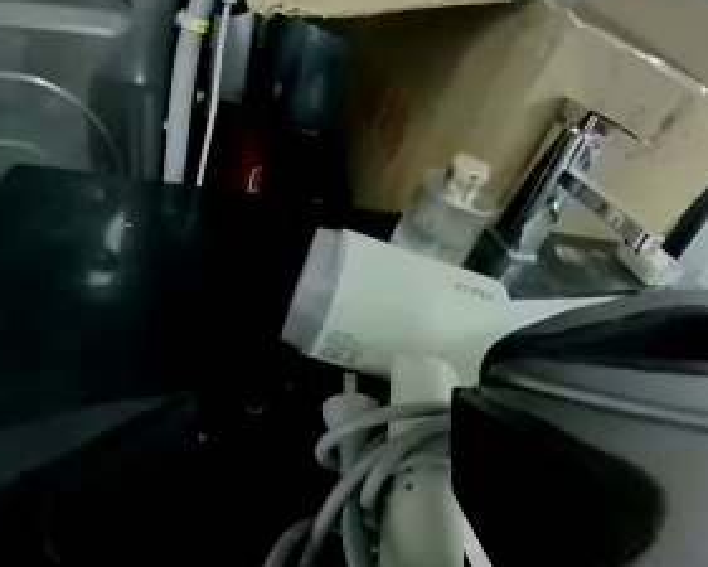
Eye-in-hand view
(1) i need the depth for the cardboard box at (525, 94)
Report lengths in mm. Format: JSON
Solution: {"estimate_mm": 323}
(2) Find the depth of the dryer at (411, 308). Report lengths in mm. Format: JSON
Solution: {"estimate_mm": 193}
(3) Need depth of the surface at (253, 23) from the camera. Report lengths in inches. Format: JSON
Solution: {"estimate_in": 38.3}
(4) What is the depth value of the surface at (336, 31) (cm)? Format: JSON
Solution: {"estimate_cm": 104.1}
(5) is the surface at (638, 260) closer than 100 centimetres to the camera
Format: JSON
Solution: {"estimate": true}
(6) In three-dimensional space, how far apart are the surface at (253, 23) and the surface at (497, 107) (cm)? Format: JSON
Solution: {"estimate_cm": 99.3}
